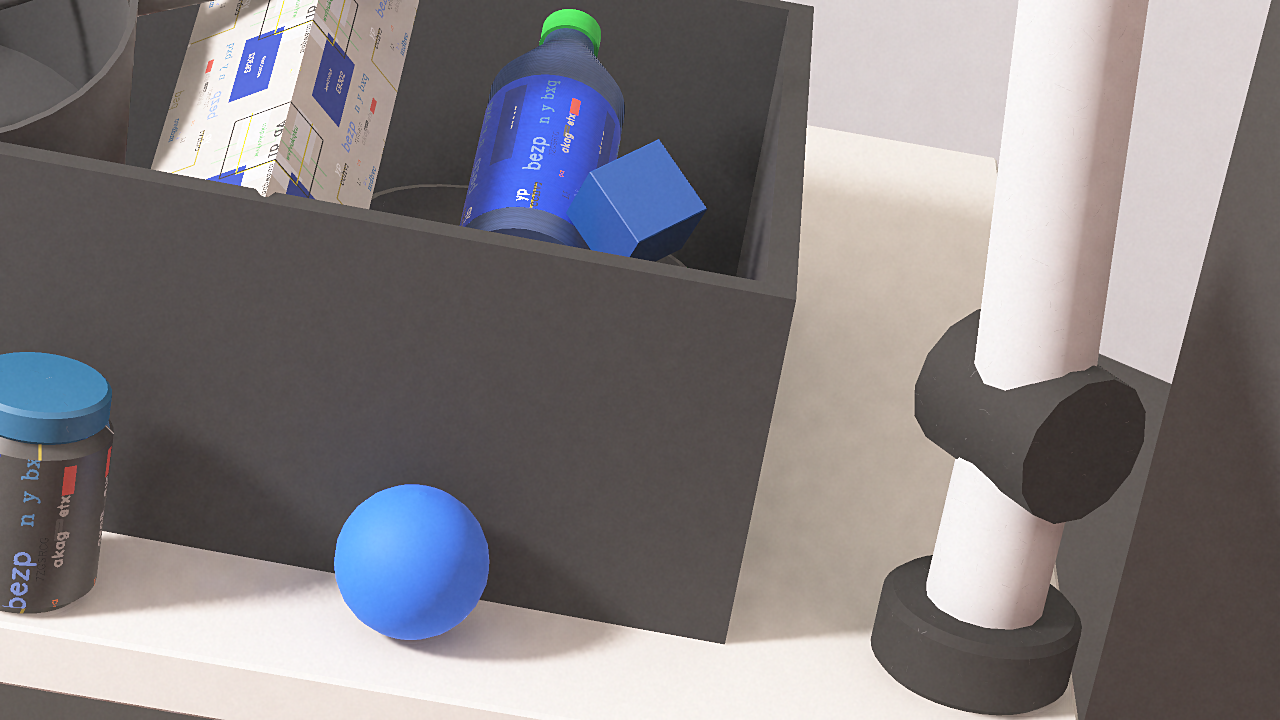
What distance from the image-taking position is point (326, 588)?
59.62 inches

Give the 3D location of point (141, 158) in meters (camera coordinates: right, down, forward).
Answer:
(-0.272, -0.110, 1.871)

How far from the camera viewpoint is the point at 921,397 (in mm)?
1502

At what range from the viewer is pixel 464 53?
183.4cm

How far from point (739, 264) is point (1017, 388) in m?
0.412

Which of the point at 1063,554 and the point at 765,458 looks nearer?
the point at 765,458

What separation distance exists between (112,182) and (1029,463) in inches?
16.01

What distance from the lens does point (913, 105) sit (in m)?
4.386

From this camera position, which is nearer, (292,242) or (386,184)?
(292,242)

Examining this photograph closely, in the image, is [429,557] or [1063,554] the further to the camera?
[1063,554]

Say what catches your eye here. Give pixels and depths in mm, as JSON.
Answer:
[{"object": "ball", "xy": [411, 562], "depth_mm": 1446}]

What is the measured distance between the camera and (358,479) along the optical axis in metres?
1.508

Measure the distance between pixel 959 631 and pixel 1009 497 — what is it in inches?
2.64

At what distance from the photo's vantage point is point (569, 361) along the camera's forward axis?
58.21 inches

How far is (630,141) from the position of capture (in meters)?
1.848

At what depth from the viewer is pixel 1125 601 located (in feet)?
7.414

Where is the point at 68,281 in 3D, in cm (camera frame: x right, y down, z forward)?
(-24.6, -3.4, 147.9)

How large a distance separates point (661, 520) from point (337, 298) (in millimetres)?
173
